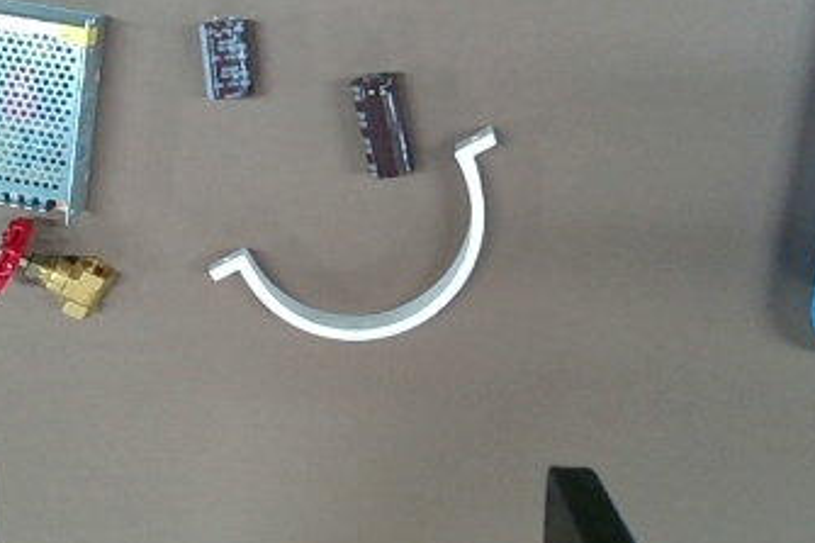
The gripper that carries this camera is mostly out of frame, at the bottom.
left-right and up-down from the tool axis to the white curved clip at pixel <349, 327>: right by 0.9 in and down by 3.3 in
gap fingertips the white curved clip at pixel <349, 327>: 17.6 in
